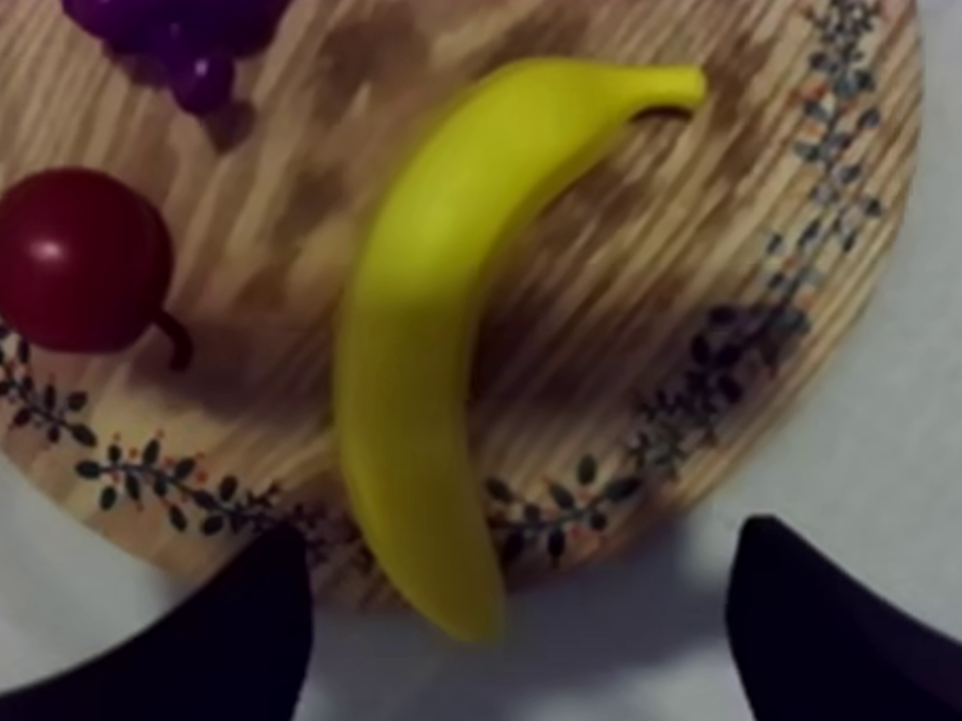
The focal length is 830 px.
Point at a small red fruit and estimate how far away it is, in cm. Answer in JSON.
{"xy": [73, 258], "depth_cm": 18.3}
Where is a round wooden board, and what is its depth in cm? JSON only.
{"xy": [733, 247], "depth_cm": 21.5}
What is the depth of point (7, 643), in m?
0.249
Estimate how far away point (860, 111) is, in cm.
20.5
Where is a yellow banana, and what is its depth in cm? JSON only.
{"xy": [409, 354], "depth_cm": 18.4}
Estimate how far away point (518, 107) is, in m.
0.188
